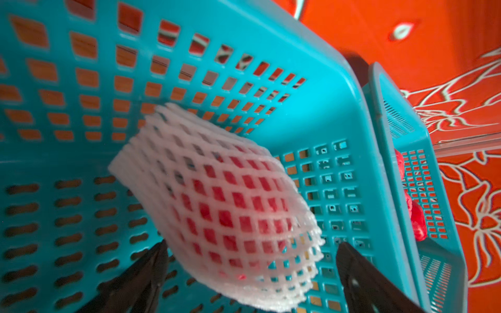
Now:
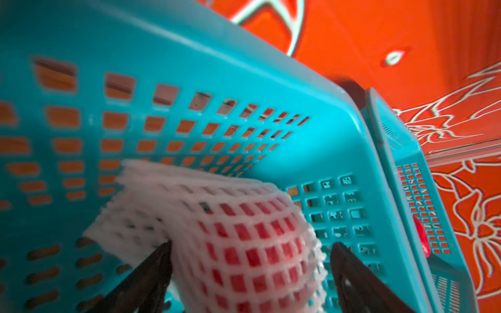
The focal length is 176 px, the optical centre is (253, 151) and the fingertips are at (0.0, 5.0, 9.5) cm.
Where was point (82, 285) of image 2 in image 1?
[99, 215]
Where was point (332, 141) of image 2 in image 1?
[328, 107]
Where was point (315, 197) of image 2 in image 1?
[310, 162]
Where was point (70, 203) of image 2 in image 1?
[88, 144]
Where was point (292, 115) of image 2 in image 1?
[288, 74]
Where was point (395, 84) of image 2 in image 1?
[404, 62]
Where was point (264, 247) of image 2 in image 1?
[249, 196]
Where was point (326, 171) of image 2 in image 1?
[322, 138]
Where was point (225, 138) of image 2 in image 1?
[224, 92]
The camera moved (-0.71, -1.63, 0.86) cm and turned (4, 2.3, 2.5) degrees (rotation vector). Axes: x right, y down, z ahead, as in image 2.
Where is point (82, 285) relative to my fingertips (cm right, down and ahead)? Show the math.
Same point in image 1: (99, 215)
Lens distortion: small
Corrected for the turn = (99, 215) rotated by (-4, -2.3, -2.5) degrees = (84, 239)
Shift in y = 239 - 285 = -46 px
Pixels from centre = 239 - 151 = 88 px
Depth = (focal length × move down - pixels from centre × move ahead) / shift = (176 × (-1.63) - 88 × 0.86) / (-46) = (-286.88 - 75.68) / (-46) = -362.56 / (-46) = 7.9 cm
Right of the camera ≈ -7.7 cm
Down from the camera ≈ 5.7 cm
Offset = (right, down, depth) - fingertips = (-7.7, 5.7, 7.9) - (0.0, 5.0, 9.5) = (-7.7, 0.7, -1.6) cm
Between the fingers? no
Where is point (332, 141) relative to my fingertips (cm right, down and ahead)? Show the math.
Same point in image 1: (328, 107)
Lens distortion: small, but non-square pixels can throw off triangulation
Depth ≈ 12.3 cm
Right of the camera = (x - centre x) × depth / focal length = (332 - 253) × 12.3 / 176 = 5.5 cm
Down from the camera = (y - centre y) × depth / focal length = (141 - 151) × 12.3 / 176 = -0.7 cm
Offset = (right, down, depth) - fingertips = (5.5, -0.7, 12.3) - (0.0, 5.0, 9.5) = (5.5, -5.7, 2.8) cm
Between the fingers? no
